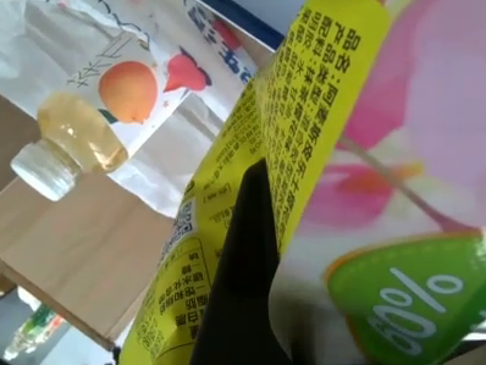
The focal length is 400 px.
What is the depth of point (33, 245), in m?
0.69
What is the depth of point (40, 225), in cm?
69.9
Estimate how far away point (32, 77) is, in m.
0.39
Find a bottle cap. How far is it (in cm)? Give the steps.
Position in the image: (40, 167)
Edges: (31, 186), (57, 156)
Span in pixels = sqrt((57 - 31)**2 + (186 - 156)**2) = 40 px
Actual span ~ 2.7 cm
Distance from the camera = focal length * actual span / span in pixels = 400 * 2.7 / 40 = 27.0 cm
